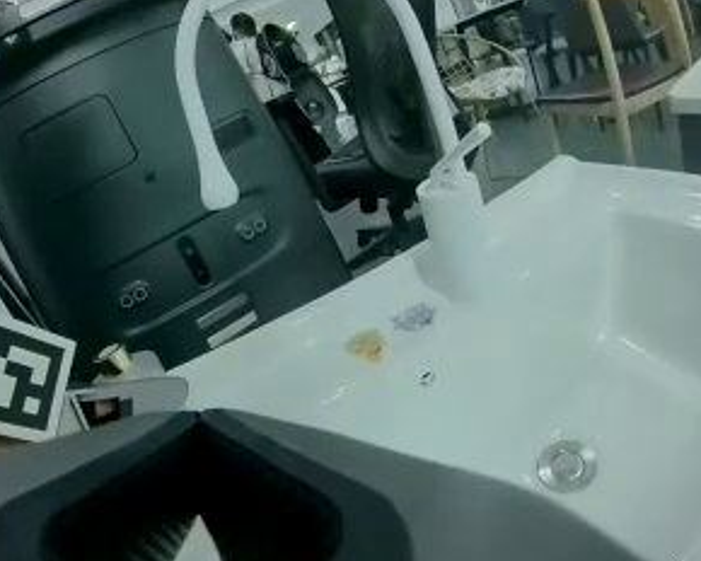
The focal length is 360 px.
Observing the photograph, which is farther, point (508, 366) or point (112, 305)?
point (112, 305)

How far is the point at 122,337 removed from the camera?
0.511 meters

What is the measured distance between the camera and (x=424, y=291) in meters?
0.407

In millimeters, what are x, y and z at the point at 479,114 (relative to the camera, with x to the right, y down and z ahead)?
(497, -573, 1313)

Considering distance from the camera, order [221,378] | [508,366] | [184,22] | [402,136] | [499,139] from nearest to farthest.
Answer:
[184,22], [508,366], [221,378], [402,136], [499,139]

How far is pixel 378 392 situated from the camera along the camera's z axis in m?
0.327

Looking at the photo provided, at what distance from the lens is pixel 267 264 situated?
2.074ft

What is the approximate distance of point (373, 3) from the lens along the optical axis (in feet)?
2.538

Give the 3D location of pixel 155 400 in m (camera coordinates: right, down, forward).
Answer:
(-0.135, 0.093, 0.237)

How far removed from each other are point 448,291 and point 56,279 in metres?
0.546

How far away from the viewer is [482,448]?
0.891 ft

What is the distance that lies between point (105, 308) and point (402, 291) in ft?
1.446

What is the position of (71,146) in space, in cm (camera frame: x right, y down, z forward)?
(-39.2, -19.6, 39.7)

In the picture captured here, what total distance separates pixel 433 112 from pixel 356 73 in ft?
2.050

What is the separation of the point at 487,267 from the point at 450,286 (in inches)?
1.55

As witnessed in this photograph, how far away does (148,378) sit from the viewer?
0.247 m

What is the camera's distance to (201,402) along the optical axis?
0.337 meters

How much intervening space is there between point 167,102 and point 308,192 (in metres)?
0.321

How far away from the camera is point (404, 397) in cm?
31.7

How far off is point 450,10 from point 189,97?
624.9 cm

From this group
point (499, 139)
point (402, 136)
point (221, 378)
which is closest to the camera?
point (221, 378)

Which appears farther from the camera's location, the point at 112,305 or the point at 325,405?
the point at 112,305
